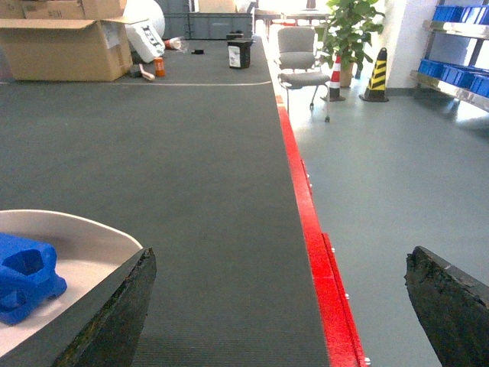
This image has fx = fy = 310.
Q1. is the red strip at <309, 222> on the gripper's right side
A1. yes

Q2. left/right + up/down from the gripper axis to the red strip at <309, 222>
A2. Shift 9 centimeters right and 24 centimeters down.

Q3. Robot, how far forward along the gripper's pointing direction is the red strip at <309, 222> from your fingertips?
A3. The red strip at <309, 222> is 35 centimeters ahead.

